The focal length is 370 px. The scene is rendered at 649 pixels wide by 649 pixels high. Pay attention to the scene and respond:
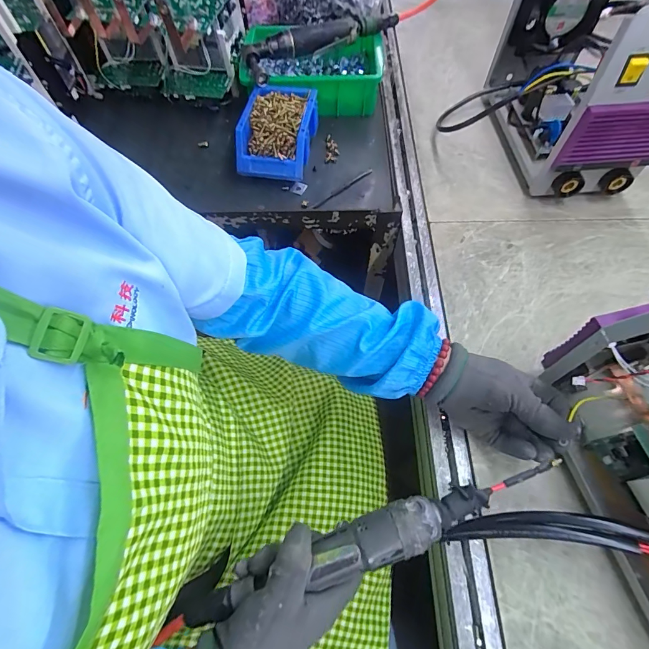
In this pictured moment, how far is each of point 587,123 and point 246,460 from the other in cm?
58.6

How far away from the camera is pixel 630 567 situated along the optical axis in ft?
1.158

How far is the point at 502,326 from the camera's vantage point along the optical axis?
48.3cm

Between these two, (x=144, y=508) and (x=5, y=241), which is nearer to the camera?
(x=5, y=241)

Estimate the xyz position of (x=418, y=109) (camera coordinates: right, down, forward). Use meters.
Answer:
(0.180, -0.412, 0.709)

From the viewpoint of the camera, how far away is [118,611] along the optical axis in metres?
0.200

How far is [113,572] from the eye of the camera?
186mm

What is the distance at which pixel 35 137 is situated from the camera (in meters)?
0.182

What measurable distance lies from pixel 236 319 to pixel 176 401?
11.3cm

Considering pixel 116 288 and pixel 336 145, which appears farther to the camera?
pixel 336 145

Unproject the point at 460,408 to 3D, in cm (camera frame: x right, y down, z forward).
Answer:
(13.9, 8.5, 37.7)

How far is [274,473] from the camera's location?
455 millimetres

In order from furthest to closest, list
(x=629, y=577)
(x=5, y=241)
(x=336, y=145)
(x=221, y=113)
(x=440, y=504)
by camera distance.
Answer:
1. (x=221, y=113)
2. (x=336, y=145)
3. (x=629, y=577)
4. (x=440, y=504)
5. (x=5, y=241)

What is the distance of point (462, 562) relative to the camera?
0.365 metres

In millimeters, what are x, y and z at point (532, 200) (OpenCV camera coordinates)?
(327, -195, 583)

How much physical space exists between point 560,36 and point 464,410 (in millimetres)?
660

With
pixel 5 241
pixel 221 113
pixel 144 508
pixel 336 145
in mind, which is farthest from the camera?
pixel 221 113

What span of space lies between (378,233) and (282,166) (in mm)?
183

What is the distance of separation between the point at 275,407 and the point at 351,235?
0.307m

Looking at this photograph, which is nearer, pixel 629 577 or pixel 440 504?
pixel 440 504

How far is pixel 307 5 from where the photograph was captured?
71.9 centimetres

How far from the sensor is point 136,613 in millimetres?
210

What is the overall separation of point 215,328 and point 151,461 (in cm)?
15.2
